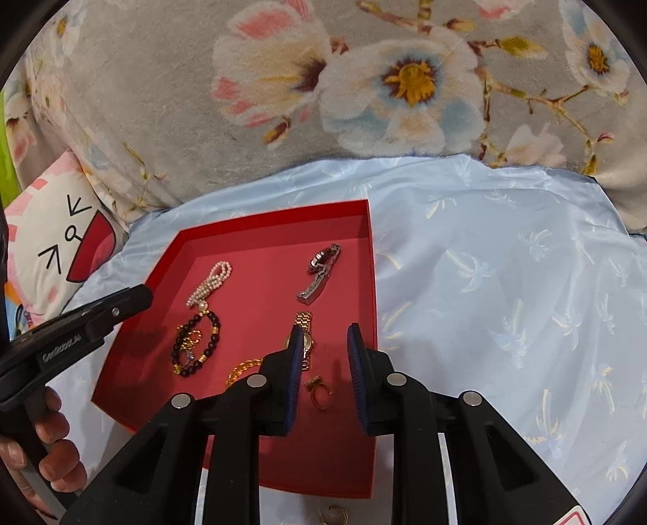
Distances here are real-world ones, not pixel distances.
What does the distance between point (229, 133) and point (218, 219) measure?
13.4cm

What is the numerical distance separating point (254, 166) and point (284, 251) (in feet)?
0.62

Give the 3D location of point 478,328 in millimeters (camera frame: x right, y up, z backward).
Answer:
(117, -44, -162)

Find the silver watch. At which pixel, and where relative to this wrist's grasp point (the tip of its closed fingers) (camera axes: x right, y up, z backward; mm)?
(322, 273), offset (-4, 35, -105)

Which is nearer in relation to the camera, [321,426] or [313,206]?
[321,426]

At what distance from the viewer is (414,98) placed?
24.3 cm

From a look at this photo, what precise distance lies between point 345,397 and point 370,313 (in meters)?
0.07

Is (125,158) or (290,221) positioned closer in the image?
(290,221)

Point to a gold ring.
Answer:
[320, 392]

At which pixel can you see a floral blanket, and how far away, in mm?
[324,81], 243 mm

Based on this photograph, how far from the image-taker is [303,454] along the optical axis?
0.447ft

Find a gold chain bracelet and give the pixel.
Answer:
(241, 370)

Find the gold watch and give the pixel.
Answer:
[309, 342]

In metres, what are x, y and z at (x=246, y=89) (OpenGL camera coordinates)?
(-0.105, 0.241, -0.254)

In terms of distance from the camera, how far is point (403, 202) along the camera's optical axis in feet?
0.86

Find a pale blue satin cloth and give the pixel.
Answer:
[506,283]

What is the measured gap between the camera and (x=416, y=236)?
0.772ft

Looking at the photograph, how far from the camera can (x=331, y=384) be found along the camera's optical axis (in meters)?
0.17

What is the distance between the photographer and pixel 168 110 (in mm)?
270

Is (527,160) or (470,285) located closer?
(470,285)

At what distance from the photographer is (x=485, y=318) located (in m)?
0.17

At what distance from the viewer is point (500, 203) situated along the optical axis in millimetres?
230

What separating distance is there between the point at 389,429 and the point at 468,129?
0.36 meters
